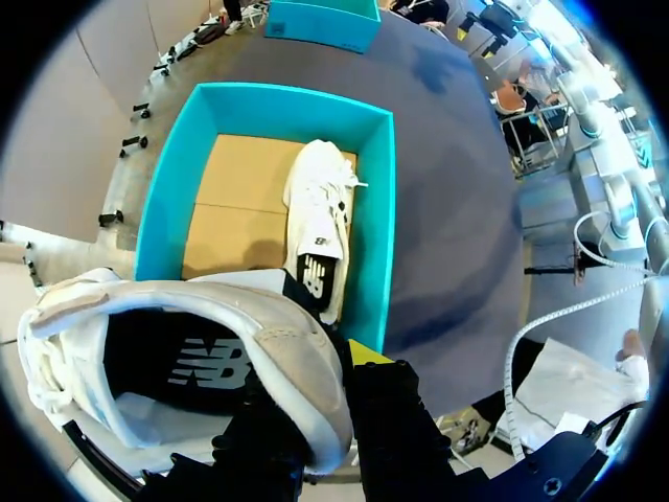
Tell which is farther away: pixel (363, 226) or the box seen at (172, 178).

I think pixel (363, 226).

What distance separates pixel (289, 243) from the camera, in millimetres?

Maybe 279 mm.

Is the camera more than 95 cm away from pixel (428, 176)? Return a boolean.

false

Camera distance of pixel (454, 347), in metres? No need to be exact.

Pixel (454, 347) sits about 0.44 m away.

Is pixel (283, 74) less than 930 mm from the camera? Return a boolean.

true

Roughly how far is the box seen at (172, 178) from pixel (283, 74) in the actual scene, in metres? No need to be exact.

I get 0.38 m.

